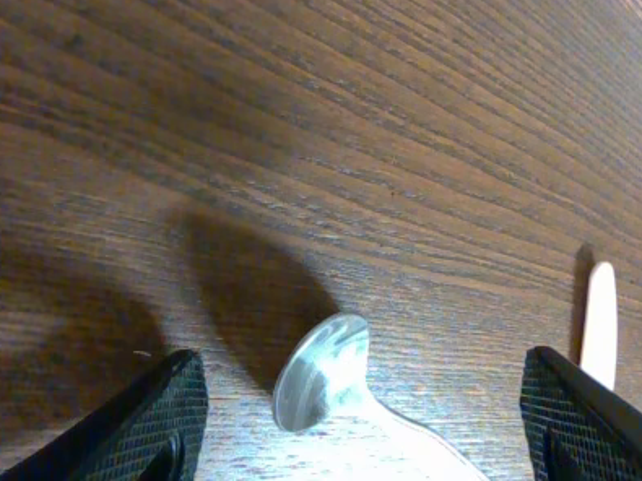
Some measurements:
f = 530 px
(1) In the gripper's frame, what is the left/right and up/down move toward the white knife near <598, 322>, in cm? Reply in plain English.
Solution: The alignment correction needed for the white knife near <598, 322> in gripper coordinates is 8.2 centimetres right and 5.1 centimetres down.
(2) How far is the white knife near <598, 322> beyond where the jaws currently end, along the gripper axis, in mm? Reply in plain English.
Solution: Along the gripper's pointing direction, the white knife near <598, 322> lies ahead of the fingertips by 74 millimetres.
